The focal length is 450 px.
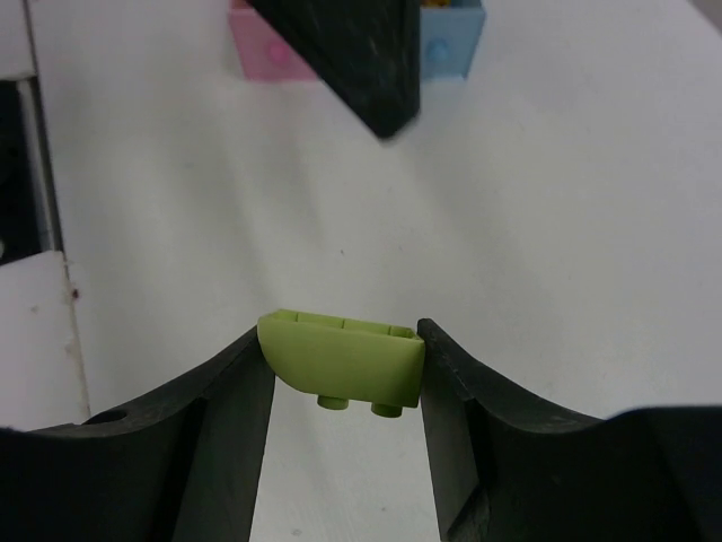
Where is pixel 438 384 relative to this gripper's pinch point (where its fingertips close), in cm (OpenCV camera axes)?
(2.2, 0.5, -5.0)

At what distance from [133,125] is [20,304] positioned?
0.19m

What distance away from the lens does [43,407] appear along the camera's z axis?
0.32 metres

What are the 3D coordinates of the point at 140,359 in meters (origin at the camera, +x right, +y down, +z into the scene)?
(-0.168, 0.064, 0.334)

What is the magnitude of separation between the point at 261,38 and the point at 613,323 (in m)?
0.39

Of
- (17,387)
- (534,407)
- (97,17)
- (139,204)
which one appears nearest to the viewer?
(534,407)

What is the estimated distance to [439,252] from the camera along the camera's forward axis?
1.225 ft

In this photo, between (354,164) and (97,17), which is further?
(97,17)

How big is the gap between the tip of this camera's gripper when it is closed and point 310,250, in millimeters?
230

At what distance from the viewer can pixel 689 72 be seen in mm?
458

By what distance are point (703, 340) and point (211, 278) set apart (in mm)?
396

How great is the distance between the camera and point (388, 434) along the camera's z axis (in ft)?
1.04

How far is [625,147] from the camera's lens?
419 millimetres

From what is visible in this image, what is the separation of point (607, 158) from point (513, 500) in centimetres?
43.5

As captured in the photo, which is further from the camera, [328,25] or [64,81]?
[64,81]

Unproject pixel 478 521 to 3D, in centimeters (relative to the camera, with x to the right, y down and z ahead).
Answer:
(1.8, 3.9, 7.0)

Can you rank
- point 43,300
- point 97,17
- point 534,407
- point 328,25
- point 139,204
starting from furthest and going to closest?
point 97,17, point 139,204, point 43,300, point 328,25, point 534,407

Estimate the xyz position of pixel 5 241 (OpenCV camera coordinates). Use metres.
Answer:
(-0.296, -0.027, 0.364)

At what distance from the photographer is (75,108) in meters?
0.42

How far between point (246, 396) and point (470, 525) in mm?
56

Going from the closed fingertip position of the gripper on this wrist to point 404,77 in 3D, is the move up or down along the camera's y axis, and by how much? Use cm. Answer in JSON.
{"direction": "up", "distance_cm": 6.8}

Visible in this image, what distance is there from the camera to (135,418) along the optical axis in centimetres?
7.4

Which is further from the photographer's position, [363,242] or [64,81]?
[64,81]

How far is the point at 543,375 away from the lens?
1.104ft

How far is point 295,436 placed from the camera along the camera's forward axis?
0.32 meters

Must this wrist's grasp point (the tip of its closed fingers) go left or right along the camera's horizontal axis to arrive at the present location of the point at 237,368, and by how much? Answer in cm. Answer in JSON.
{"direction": "left", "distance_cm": 2.4}

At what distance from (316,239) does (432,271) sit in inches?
3.94
